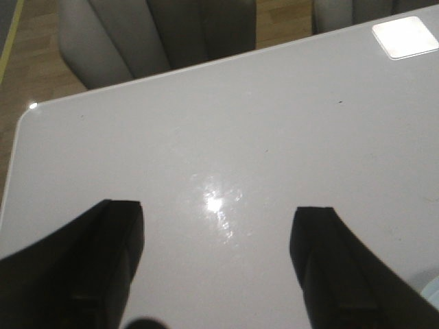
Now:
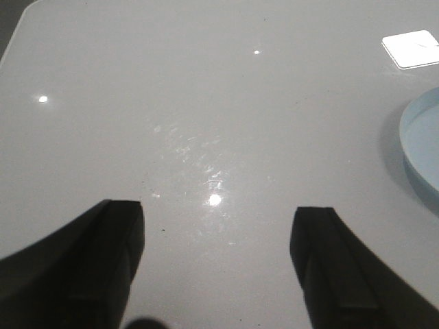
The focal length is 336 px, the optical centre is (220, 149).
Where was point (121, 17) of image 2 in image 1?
[121, 139]
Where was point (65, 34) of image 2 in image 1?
[65, 161]
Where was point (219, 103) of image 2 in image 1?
[230, 272]
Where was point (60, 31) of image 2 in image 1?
[60, 156]
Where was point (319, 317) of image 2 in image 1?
on the gripper
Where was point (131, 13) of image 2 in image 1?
[131, 133]
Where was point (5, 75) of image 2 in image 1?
[10, 219]
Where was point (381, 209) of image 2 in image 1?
out of view
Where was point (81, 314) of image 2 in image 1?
on the gripper
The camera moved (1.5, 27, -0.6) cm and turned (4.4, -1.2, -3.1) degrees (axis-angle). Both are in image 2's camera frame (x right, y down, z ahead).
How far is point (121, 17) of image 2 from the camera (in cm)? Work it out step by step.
Same point in image 1: (121, 139)
Lens distortion: small
Corrected for the turn = (121, 139) rotated by (-4.4, 1.2, 3.1) degrees = (129, 160)
Parallax in y = 160 - 17 = 143 px
Pixels from centre = 160 - 149 = 11 px
Depth = (focal length × move down - pixels from centre × move ahead) / parallax = (336 × 27 - 11 × (-0.6)) / 143 = (9072 - (-6.6)) / 143 = 9078.6 / 143 = 63.5 cm
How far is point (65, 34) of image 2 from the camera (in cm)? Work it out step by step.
Same point in image 1: (65, 161)
Lens distortion: small
Corrected for the turn = (65, 161) rotated by (-4.4, 1.2, 3.1) degrees = (72, 179)
Parallax in y = 179 - 34 = 145 px
Pixels from centre = 179 - 149 = 30 px
Depth = (focal length × move down - pixels from centre × move ahead) / parallax = (336 × 27 - 30 × (-0.6)) / 145 = (9072 - (-18)) / 145 = 9090 / 145 = 62.7 cm
